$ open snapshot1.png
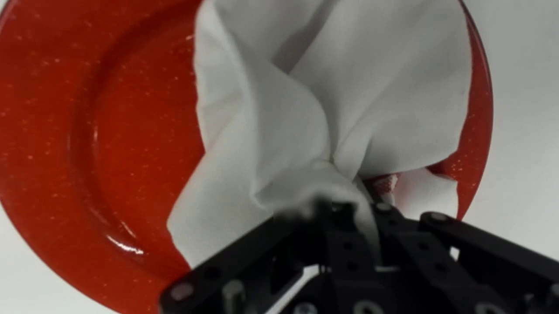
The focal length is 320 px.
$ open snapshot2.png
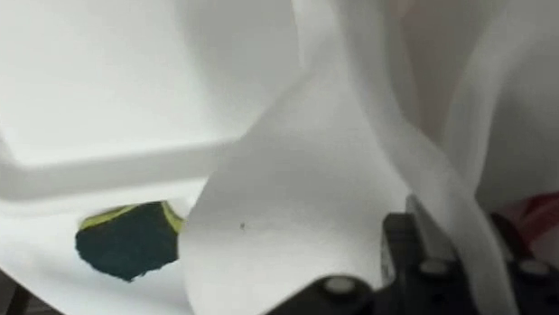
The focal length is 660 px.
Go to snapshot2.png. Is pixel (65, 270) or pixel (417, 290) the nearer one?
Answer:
pixel (417, 290)
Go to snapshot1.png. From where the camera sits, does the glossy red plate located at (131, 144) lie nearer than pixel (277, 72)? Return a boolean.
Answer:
false
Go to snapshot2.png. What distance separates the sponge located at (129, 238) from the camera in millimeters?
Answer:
412
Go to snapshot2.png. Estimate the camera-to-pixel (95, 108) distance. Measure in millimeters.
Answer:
353
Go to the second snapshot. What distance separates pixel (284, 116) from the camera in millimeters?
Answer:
183
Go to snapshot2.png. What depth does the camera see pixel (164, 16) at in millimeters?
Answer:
316
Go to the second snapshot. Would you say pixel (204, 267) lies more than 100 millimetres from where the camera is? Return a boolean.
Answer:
true
